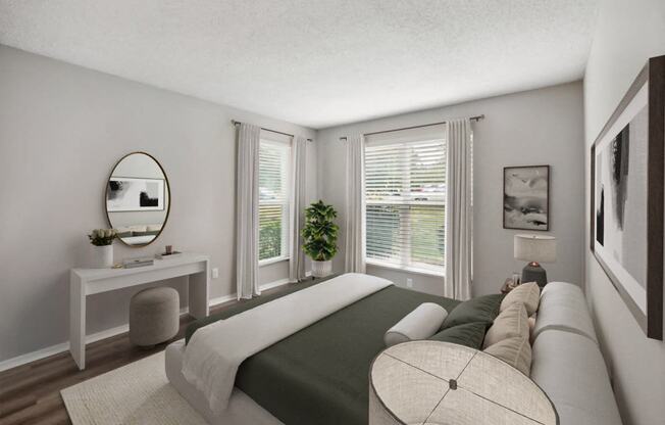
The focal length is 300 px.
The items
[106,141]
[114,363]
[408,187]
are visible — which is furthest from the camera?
[408,187]

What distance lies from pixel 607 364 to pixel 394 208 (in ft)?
10.5

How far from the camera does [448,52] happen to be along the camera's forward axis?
2.53 metres

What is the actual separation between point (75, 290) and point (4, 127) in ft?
4.76

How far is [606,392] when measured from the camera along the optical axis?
995mm

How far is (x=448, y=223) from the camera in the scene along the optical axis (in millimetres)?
3873

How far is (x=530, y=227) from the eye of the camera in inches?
133

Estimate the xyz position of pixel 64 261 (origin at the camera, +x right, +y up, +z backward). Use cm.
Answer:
(-247, -45, -281)

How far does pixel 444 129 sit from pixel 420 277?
2024 mm

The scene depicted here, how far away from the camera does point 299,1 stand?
191cm

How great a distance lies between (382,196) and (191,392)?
3.48 m

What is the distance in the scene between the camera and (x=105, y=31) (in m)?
2.25

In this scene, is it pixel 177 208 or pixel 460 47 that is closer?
pixel 460 47

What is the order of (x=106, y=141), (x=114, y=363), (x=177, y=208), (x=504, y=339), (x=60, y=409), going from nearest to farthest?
(x=504, y=339) < (x=60, y=409) < (x=114, y=363) < (x=106, y=141) < (x=177, y=208)

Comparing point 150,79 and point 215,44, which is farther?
point 150,79

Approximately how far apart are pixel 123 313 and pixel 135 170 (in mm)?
1507

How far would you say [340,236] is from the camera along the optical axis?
516 cm

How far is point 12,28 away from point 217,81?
1489 mm

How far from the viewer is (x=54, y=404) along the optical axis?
2062 millimetres

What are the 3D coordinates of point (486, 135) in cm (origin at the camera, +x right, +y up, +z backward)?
(185, 93, -367)

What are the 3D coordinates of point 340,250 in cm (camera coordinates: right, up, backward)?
(13, -65, -516)

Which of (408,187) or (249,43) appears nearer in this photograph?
(249,43)

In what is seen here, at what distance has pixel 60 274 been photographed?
110 inches
